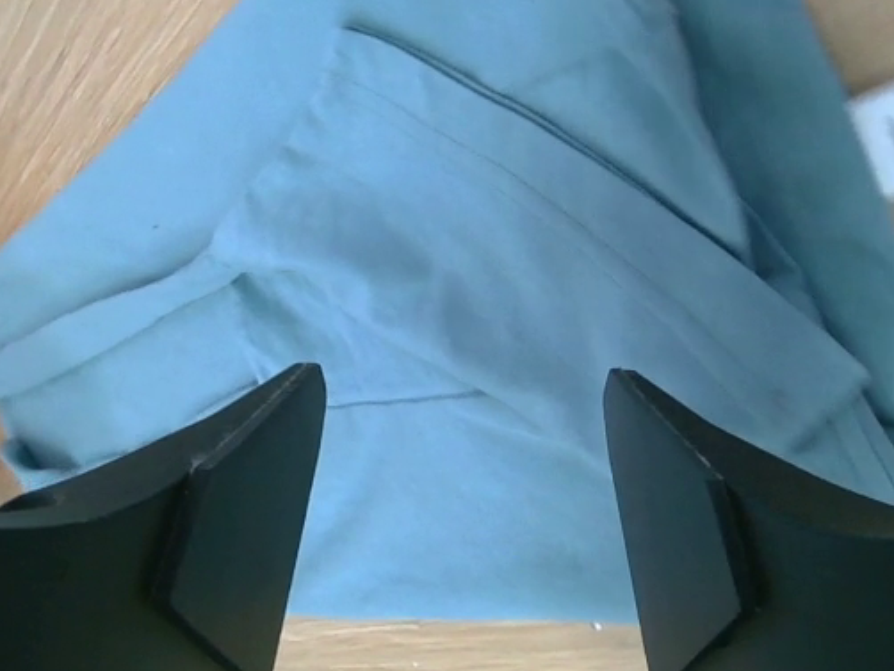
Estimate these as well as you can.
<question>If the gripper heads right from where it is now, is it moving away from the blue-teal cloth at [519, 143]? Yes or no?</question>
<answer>no</answer>
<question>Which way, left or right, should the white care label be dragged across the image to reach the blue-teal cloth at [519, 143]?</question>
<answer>left</answer>
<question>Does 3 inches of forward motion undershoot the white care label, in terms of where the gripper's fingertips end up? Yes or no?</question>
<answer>no</answer>
